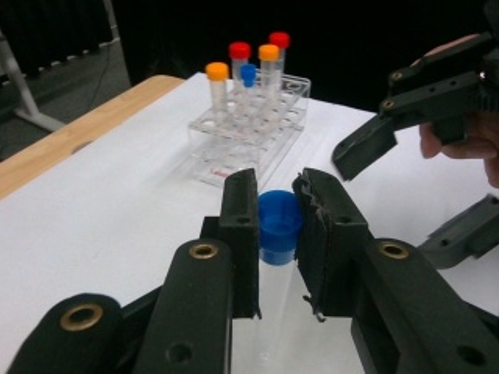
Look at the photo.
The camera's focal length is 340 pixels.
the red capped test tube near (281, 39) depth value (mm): 382
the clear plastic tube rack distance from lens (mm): 346
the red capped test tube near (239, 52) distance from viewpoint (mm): 357
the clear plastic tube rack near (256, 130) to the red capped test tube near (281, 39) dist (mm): 118
